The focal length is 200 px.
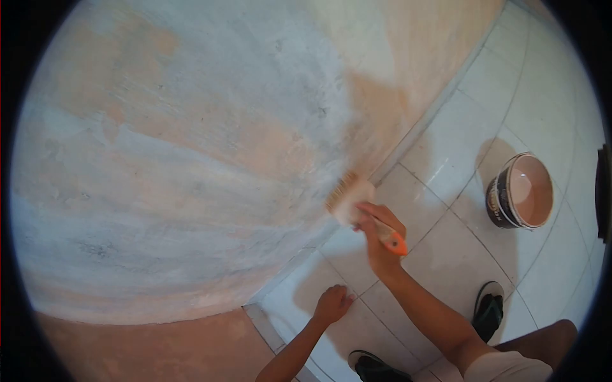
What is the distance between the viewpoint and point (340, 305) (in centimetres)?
52.5

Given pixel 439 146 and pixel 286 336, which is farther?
pixel 286 336

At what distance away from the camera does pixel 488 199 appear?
15.80 inches

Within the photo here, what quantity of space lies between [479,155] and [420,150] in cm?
21.6

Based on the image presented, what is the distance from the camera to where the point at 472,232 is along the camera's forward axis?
429 millimetres

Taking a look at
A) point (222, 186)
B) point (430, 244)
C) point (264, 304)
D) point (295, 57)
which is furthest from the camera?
point (264, 304)

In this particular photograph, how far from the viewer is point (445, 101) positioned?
0.512m

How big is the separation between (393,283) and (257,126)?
334 mm

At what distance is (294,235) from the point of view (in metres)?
0.491

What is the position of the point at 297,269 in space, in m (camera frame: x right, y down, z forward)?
(-0.050, 0.276, 0.682)

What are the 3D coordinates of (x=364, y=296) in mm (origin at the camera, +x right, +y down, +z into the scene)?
(172, 334, 557)

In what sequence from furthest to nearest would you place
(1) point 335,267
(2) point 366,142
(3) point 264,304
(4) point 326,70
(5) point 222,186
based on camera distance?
1. (3) point 264,304
2. (1) point 335,267
3. (2) point 366,142
4. (5) point 222,186
5. (4) point 326,70

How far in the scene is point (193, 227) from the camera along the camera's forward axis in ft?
0.817

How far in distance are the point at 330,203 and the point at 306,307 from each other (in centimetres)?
45.8

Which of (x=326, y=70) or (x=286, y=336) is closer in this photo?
(x=326, y=70)

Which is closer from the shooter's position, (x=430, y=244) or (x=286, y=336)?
(x=430, y=244)

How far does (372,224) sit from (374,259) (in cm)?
6.4

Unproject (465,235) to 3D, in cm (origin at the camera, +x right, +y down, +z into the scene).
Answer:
(45.8, 12.3, 43.9)

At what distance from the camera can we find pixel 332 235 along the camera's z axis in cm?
65.1

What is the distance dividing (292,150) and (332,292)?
484mm

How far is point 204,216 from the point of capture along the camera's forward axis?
0.252 meters

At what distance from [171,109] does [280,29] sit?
12.7cm

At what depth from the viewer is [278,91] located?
194mm
